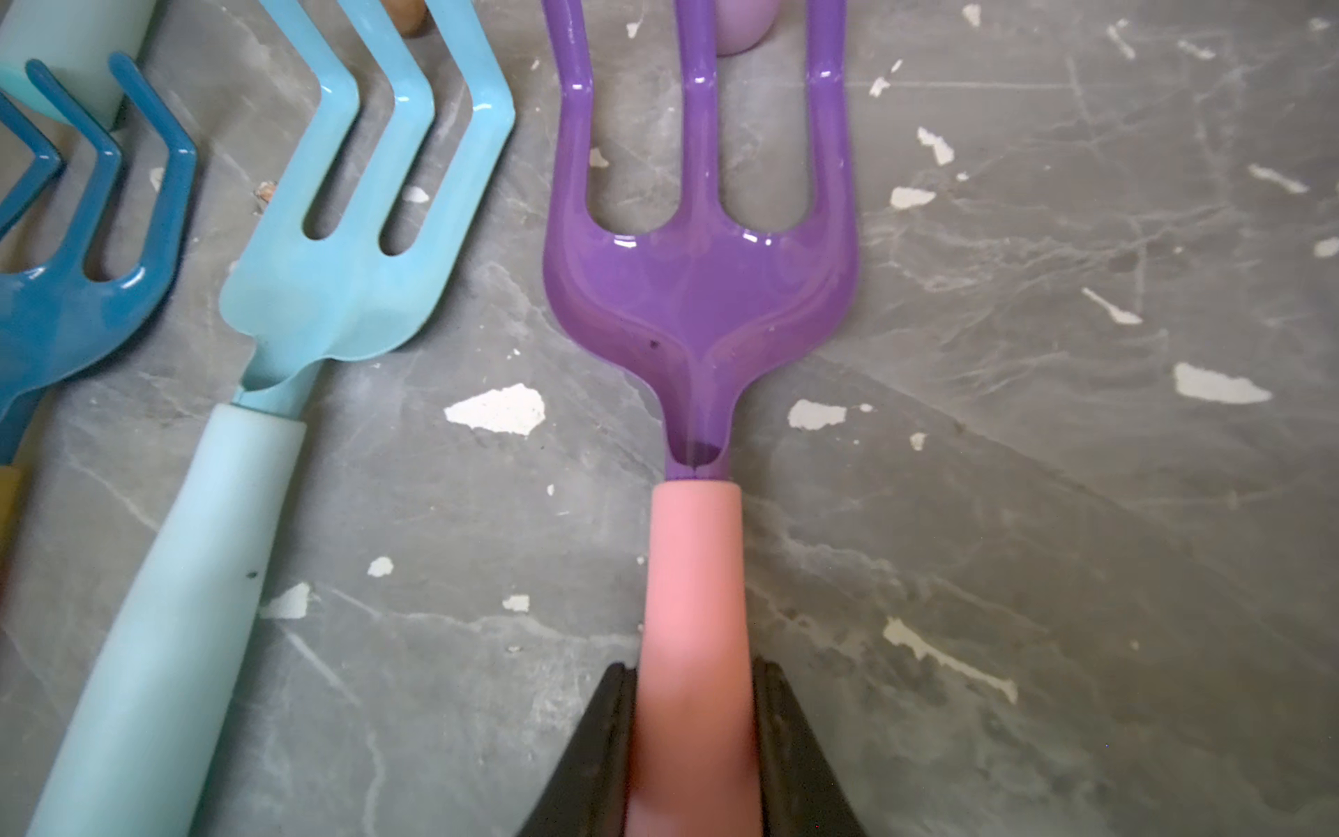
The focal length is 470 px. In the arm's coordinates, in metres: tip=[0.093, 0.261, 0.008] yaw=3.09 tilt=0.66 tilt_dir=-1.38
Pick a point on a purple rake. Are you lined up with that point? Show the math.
Purple rake: at (700, 289)
Spot straight below the gripper: (681, 689)
Error right in the picture ≈ 0.004 m
Error up in the picture ≈ 0.078 m
Picture right, in the arm's axes = (cos(yaw), sin(yaw)) = (cos(3.09), sin(3.09)) = (-0.999, 0.052)
Picture up, in the arm's axes = (-sin(yaw), cos(yaw)) = (-0.052, -0.999)
Move = error right × picture right + error up × picture up = 0.004 × (-0.999, 0.052) + 0.078 × (-0.052, -0.999) = (-0.008, -0.078) m
New position = tip + move = (0.093, 0.261) + (-0.008, -0.078) = (0.085, 0.183) m
Length of the move = √((-0.008)² + (-0.078)²) = 0.078 m
Lined up (within 0.02 m)? 0.078 ≥ 0.02, so no
